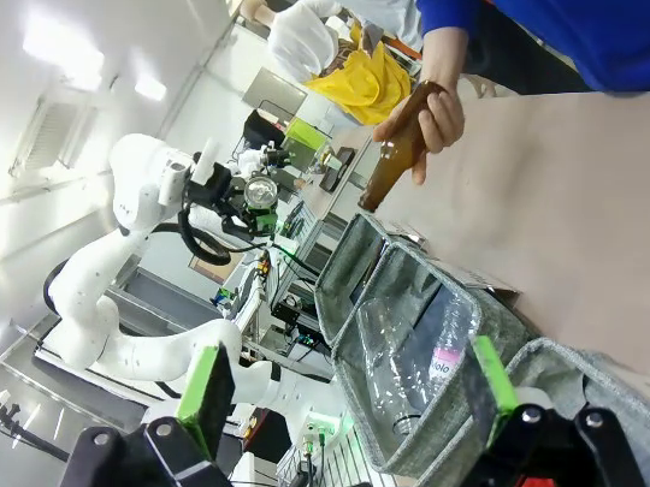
> What distance separates the point at x=500, y=75 from the camera? A rough figure will do. Spell it out.
one hundred sixteen centimetres
> Estimate the distance from the camera to the point at x=313, y=397. A rough figure will do. Spell it out.
one hundred two centimetres
> What distance is the point at x=243, y=308 from the camera at? A rough figure will do. Spell it out.
two hundred fifty-one centimetres
> How far does the camera sit from the point at x=146, y=73? A rough figure will do. Spell it out.
three hundred eighty-eight centimetres
> More than 200 centimetres between the camera and the point at x=406, y=88?
yes
> Is the point at x=220, y=102 or the point at x=597, y=95 the nearer one?
the point at x=597, y=95
